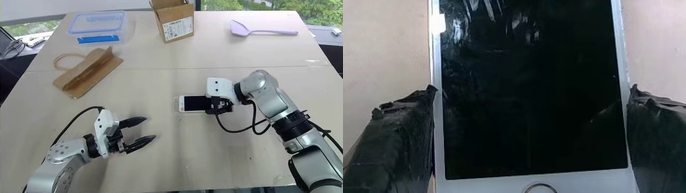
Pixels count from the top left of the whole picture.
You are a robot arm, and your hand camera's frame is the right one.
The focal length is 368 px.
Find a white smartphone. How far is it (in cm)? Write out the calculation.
Pixel: (526, 32)
Edge pixels: (430, 48), (623, 41)
Apparent span = sqrt((623 - 430)^2 + (48 - 41)^2) = 193 px
True span ≈ 5.4 cm
Distance from the camera = focal length * true span / apparent span = 368 * 5.4 / 193 = 10.3 cm
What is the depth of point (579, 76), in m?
0.101
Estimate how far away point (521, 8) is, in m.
0.103
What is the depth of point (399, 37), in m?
0.113
